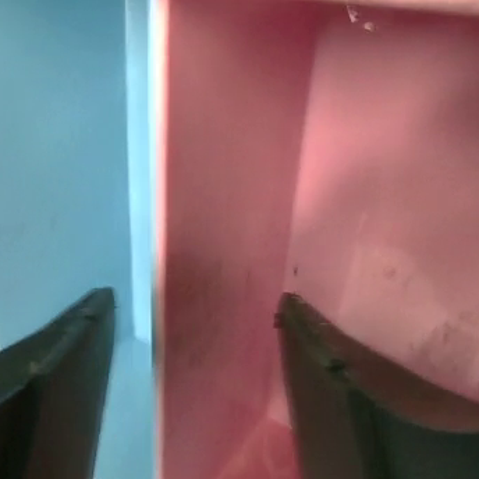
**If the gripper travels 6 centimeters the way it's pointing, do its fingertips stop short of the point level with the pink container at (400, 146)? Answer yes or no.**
No

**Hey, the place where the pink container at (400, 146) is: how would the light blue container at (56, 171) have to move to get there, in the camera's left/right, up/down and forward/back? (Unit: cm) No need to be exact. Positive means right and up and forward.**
10, 0, -2

